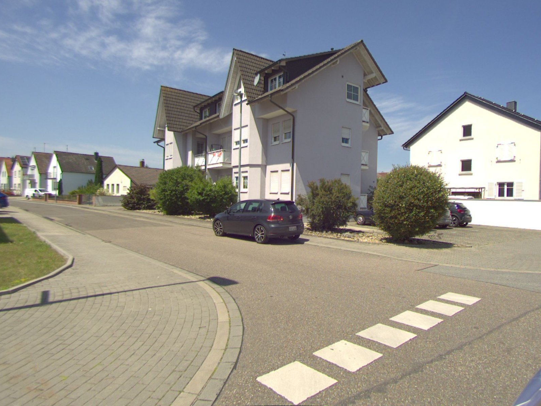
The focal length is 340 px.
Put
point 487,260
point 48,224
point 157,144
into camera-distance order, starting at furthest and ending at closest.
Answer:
point 157,144 > point 48,224 > point 487,260

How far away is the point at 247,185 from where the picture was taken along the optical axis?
21422 millimetres

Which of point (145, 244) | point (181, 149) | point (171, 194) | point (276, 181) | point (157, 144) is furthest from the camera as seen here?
point (157, 144)

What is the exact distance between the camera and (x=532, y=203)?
1996 cm

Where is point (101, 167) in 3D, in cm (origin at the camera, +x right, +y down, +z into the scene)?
(-3080, -631, 6273)

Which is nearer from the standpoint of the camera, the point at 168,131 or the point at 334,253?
the point at 334,253

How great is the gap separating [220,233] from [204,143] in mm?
17226

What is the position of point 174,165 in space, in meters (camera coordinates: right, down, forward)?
(-8.19, -3.12, 29.20)

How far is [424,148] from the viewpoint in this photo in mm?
30588

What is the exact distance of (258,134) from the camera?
20991 mm

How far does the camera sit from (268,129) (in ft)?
69.3

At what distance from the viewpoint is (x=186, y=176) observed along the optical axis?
23618mm

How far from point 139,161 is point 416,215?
4723 centimetres

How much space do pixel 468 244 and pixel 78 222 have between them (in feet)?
58.8

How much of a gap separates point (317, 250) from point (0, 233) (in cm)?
1032

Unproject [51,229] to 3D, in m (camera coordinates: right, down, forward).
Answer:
(-8.73, 1.02, 13.80)

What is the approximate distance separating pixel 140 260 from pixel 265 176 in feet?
45.2

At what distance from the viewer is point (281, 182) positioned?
20.0 meters

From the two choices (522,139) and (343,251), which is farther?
(522,139)

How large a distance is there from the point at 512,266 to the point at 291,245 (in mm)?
6111

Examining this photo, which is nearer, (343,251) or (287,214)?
(343,251)

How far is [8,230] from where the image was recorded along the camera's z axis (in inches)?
476

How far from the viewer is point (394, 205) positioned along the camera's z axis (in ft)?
35.0
